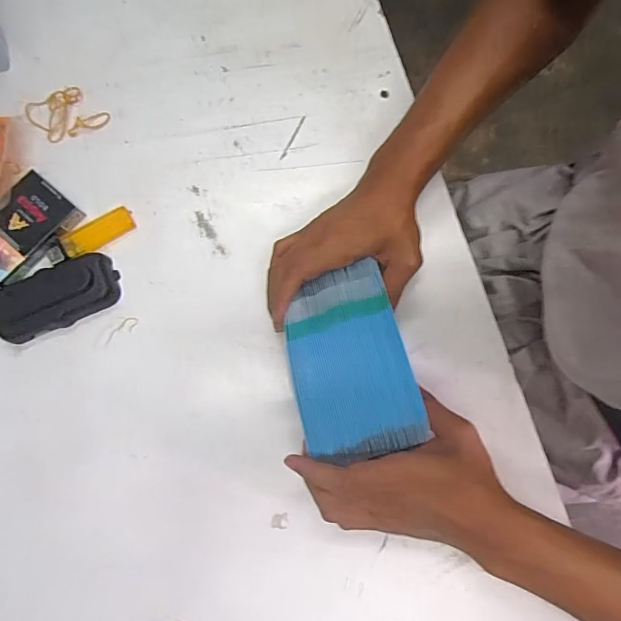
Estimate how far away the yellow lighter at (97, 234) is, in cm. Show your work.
Opposite edges: (49, 258), (132, 216)
Physical size ≈ 8.6 cm
Size in the image = √((132 - 49)² + (258 - 216)²) = 93 px
Focal length ≈ 420 px
Depth = focal length · physical size / size in the image = 420 · 8.6 / 93 = 38.8 cm
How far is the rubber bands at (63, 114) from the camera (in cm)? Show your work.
Opposite edges: (24, 109), (110, 119)
Physical size ≈ 8.6 cm
Size in the image = √((110 - 24)² + (119 - 109)²) = 87 px
Depth = focal length · physical size / size in the image = 420 · 8.6 / 87 = 41.5 cm
